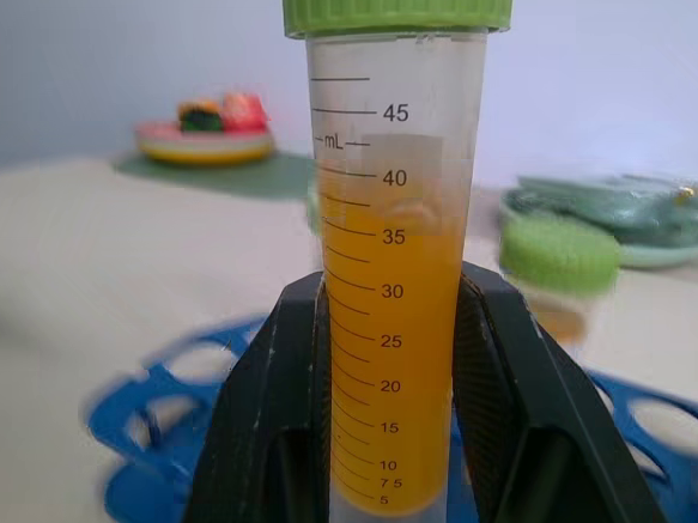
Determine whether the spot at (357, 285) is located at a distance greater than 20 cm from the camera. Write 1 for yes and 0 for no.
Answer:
0
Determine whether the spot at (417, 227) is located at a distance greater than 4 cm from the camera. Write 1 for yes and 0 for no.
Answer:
1
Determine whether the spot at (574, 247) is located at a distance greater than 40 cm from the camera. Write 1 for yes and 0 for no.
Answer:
0
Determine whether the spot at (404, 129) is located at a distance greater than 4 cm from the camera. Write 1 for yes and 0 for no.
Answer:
1
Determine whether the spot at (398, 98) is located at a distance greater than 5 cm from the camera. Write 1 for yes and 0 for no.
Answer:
1
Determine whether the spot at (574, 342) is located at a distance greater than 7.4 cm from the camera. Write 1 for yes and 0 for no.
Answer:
1
